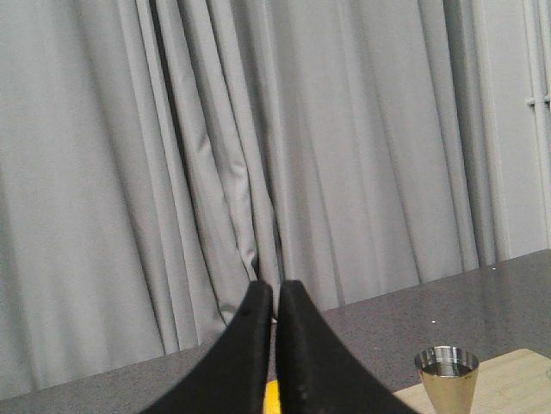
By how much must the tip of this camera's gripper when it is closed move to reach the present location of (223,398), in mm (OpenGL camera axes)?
(-7, 2, 52)

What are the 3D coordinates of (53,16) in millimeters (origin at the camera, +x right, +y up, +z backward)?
(-338, 262, -651)

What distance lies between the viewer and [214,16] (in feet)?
2.416

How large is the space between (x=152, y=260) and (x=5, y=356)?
254 millimetres

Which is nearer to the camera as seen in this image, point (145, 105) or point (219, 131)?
point (145, 105)

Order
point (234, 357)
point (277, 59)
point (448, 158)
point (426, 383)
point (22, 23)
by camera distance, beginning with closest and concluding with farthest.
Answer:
point (234, 357), point (426, 383), point (22, 23), point (277, 59), point (448, 158)

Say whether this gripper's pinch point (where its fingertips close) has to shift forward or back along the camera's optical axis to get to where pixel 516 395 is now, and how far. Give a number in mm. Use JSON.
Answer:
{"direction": "forward", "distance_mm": 340}

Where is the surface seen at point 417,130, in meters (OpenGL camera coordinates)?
(0.297, 0.123, -0.890)

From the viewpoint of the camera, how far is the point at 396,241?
86.8 cm

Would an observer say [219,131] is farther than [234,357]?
Yes

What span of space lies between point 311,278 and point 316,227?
100 mm

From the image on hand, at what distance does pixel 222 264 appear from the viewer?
745mm

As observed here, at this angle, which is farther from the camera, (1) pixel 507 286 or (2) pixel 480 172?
(2) pixel 480 172

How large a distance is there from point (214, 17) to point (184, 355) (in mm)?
574

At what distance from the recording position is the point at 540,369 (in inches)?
19.46

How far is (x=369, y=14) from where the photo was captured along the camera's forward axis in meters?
0.877

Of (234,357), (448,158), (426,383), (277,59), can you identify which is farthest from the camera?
(448,158)

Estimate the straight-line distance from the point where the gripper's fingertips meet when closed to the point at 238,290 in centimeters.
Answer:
65.9

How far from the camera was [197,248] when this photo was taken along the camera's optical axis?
0.733 m

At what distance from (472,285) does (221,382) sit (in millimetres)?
877

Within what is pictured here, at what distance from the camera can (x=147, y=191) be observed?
0.721 metres

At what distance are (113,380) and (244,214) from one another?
1.074ft

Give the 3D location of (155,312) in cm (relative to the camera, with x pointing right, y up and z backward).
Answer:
(-20.9, -21.3, -73.8)

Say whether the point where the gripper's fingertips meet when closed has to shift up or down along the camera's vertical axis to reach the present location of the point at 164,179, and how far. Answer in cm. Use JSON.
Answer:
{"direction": "up", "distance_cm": 4.9}

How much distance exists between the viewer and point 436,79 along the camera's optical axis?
898 millimetres

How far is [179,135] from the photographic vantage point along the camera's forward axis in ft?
2.389

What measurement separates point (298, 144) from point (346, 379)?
75.8cm
